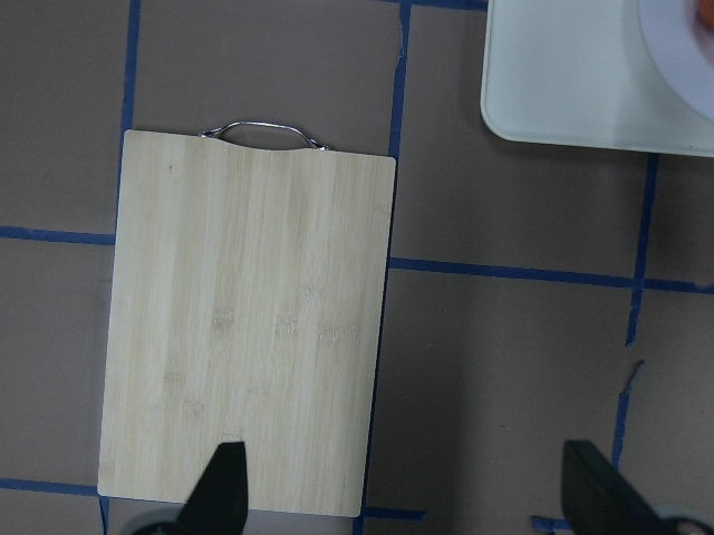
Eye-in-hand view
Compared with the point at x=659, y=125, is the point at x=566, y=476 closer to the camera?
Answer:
yes
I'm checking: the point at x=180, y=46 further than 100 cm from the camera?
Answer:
no
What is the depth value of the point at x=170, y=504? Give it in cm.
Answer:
48.4 cm
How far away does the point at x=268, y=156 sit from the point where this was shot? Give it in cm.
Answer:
45.5 cm
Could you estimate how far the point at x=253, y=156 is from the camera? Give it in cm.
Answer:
45.5 cm
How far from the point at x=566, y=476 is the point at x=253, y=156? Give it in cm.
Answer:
38.0 cm
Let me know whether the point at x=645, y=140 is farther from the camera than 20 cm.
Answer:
yes
